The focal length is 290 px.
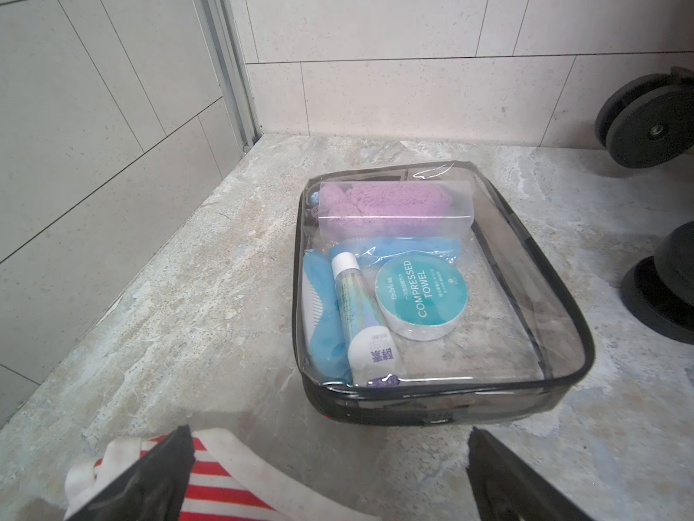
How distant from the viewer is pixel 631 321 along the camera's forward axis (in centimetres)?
19.5

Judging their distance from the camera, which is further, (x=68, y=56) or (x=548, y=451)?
(x=68, y=56)

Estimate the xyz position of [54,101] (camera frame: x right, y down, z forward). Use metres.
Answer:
(-0.237, -0.120, 0.228)

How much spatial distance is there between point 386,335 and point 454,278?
62 millimetres

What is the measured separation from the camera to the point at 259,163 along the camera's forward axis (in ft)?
1.22

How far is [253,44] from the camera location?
39.2 centimetres

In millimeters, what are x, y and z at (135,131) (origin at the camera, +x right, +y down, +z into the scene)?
(-219, -124, 294)

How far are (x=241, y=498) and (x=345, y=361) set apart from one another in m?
0.08

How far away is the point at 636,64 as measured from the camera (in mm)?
319

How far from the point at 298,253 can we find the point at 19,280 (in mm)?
228

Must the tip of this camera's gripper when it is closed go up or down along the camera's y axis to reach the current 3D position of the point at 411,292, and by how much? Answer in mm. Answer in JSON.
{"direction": "up", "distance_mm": 35}

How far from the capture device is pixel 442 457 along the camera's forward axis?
0.485 feet

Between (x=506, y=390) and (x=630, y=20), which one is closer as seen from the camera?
(x=506, y=390)

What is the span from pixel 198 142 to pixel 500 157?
0.36 meters

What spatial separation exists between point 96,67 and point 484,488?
1.259 feet

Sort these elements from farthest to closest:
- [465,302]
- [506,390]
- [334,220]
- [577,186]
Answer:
[577,186]
[334,220]
[465,302]
[506,390]

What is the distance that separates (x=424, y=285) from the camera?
0.20 meters

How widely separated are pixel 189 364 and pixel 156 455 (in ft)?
0.43

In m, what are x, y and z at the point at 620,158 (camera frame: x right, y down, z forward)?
(0.232, -0.080, 0.267)

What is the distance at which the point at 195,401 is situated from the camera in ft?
0.57

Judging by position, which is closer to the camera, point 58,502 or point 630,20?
point 58,502

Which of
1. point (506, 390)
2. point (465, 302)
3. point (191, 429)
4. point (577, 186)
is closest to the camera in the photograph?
point (506, 390)

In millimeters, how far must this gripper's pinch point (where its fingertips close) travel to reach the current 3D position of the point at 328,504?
62

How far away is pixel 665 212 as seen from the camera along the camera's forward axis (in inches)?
10.25

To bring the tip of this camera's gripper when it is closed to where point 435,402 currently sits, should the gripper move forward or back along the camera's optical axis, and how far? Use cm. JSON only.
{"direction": "forward", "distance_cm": 4.1}

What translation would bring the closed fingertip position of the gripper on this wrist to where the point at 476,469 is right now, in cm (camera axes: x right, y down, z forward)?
(4.5, 0.4, -0.3)

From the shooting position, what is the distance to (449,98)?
1.236 feet
